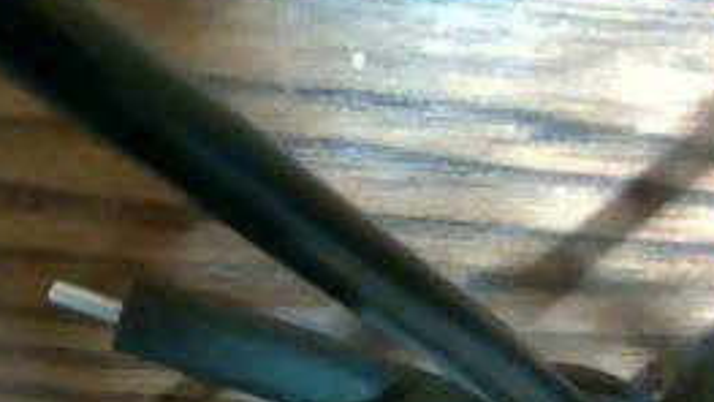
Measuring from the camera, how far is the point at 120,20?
2.87 inches

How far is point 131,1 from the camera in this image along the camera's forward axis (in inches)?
2.93

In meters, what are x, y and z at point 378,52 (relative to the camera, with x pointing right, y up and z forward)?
(0.002, 0.013, 0.081)

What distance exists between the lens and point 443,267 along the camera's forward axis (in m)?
0.090

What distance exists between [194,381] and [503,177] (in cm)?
3.6

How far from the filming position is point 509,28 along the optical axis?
0.273ft

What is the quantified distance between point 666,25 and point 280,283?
0.138 ft

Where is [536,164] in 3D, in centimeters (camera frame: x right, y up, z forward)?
(1.6, 0.3, 8.8)

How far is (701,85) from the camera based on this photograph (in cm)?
8.9

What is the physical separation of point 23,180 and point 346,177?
0.098 feet

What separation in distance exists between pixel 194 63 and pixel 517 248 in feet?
0.120

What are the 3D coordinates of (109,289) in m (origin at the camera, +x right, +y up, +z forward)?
(-0.024, -0.008, 0.082)

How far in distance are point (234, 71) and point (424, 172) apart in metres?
0.020

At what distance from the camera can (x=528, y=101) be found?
8.6 cm

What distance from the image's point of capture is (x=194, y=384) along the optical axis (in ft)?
0.288

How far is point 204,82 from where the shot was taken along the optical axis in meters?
0.078

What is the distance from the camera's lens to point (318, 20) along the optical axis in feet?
0.259
